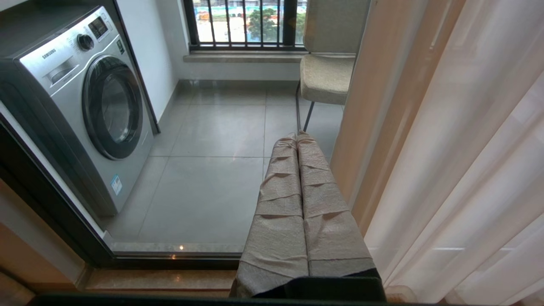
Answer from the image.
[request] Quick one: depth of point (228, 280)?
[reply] Approx. 1.048 m.
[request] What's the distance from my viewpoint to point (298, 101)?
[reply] Approx. 1.808 m.
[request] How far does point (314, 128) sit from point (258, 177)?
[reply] Approx. 0.490 m.
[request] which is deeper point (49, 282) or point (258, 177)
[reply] Point (258, 177).
